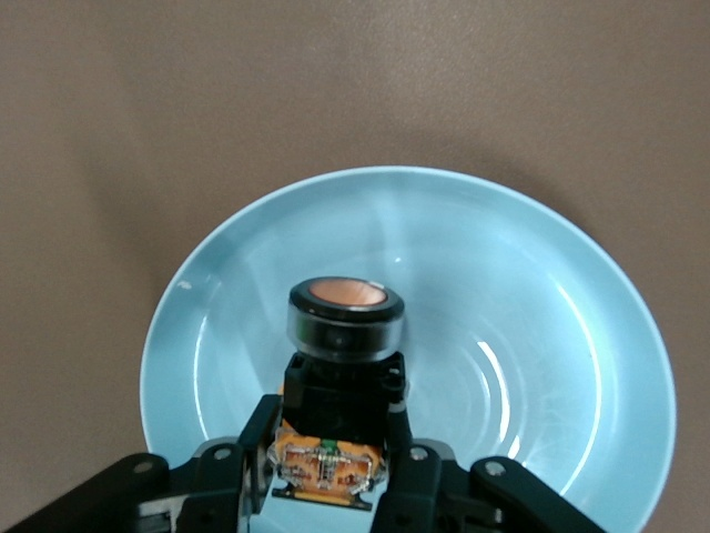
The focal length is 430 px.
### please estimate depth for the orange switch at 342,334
Its depth is about 11.8 centimeters.

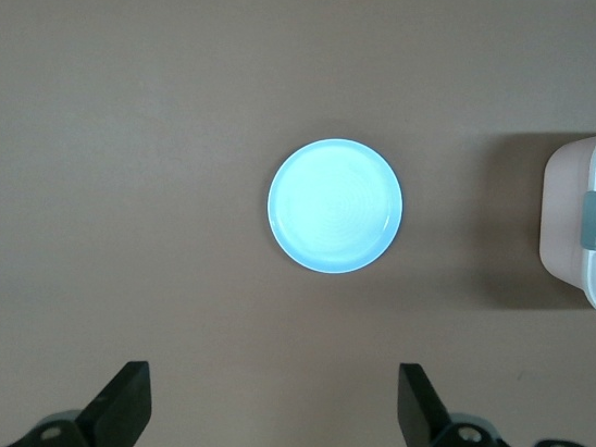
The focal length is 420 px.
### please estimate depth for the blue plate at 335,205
Its depth is about 59.6 centimeters.

